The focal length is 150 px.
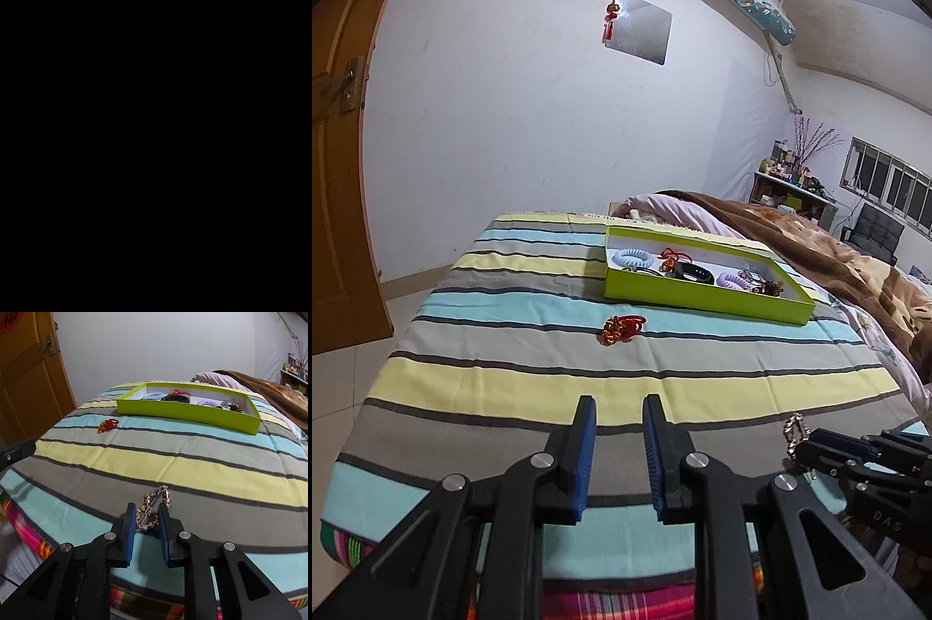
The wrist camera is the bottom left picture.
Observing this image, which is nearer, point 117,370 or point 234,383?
point 234,383

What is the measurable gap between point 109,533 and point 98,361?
1.408 m

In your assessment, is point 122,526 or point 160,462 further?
point 160,462

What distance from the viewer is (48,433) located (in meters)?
0.284

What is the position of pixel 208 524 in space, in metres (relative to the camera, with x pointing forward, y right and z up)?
(0.114, 0.048, -0.050)

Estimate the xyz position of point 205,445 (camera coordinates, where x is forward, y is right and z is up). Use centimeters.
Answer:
(19.2, 7.2, 2.9)

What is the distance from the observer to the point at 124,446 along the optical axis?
206 mm

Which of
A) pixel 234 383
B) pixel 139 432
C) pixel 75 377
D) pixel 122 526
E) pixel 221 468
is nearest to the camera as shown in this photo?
pixel 122 526

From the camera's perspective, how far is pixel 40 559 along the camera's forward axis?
0.304 ft

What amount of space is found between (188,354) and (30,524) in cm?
154.9

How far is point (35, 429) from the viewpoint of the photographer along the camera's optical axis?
96.8 cm

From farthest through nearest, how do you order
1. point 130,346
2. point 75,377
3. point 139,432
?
point 75,377
point 130,346
point 139,432

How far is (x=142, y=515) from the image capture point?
0.124 m

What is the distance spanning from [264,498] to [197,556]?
11.9 cm

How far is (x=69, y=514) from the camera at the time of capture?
12.8 centimetres

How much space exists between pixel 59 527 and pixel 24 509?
77 mm

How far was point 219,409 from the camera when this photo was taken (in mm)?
204

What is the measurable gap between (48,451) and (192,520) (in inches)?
10.57

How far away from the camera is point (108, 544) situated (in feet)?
0.220

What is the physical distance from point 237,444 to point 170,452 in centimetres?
10.4

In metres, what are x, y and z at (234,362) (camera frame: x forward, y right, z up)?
(1.128, 0.917, 1.149)

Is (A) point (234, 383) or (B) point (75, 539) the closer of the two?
(B) point (75, 539)

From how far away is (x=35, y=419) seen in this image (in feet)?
2.978
